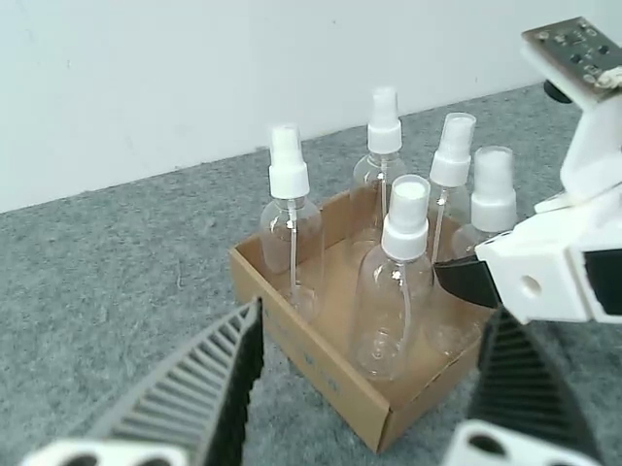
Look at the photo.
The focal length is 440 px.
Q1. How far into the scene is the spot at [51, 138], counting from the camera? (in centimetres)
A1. 50.2 centimetres

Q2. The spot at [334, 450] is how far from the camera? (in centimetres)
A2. 30.4 centimetres

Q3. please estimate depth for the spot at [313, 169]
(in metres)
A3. 0.584 metres

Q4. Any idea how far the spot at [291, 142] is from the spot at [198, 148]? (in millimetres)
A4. 322 millimetres

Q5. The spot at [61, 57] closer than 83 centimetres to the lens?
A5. yes

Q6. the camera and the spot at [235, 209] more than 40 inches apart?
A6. no

